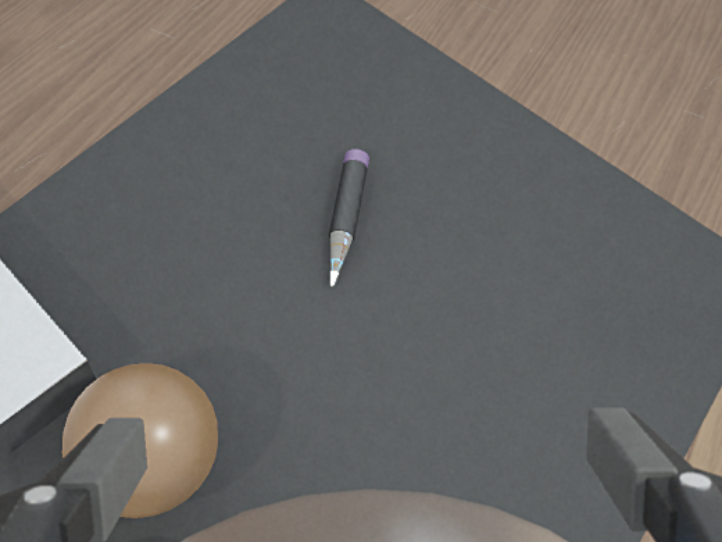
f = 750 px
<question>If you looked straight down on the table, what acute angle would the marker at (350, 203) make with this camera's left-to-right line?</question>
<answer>81°</answer>
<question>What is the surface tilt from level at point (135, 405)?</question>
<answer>9°</answer>
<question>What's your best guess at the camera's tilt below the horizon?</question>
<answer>61°</answer>
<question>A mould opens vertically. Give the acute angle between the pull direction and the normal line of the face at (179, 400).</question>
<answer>37°</answer>
